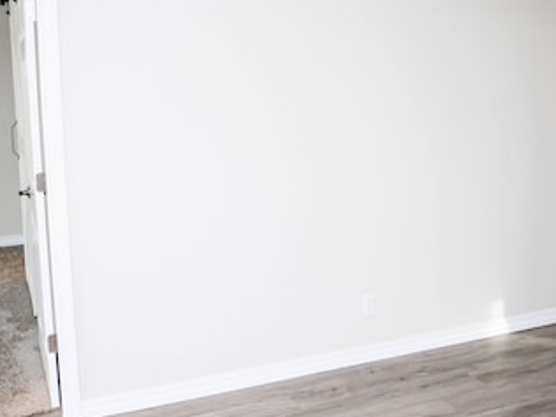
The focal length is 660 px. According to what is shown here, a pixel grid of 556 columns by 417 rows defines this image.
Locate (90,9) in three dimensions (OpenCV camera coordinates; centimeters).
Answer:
(-82, -87, 282)

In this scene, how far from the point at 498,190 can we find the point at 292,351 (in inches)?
60.5

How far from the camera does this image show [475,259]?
3917 mm

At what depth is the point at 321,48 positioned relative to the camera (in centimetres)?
328

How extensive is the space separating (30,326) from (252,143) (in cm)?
205

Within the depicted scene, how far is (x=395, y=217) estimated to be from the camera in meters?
3.63

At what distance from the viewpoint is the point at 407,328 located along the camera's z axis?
149 inches

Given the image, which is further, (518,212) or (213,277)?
(518,212)

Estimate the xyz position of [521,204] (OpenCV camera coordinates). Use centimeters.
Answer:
(146, -3, 398)

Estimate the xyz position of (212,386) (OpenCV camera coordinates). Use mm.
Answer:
(-331, 884, 3352)

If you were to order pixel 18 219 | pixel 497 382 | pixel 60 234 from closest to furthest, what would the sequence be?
1. pixel 60 234
2. pixel 497 382
3. pixel 18 219

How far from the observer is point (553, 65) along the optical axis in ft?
12.7

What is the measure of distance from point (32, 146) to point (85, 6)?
27.1 inches

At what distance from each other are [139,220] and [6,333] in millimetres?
1619

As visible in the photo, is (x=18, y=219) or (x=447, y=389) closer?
(x=447, y=389)

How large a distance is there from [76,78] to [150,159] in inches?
19.2

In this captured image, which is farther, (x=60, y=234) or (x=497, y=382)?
(x=497, y=382)

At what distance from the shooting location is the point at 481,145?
3.78 m

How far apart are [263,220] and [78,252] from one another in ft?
2.97

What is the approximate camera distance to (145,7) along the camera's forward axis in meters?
2.91

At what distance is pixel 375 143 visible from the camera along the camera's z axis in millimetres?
3507

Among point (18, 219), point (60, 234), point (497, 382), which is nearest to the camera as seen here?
point (60, 234)

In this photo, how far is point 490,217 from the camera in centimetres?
390
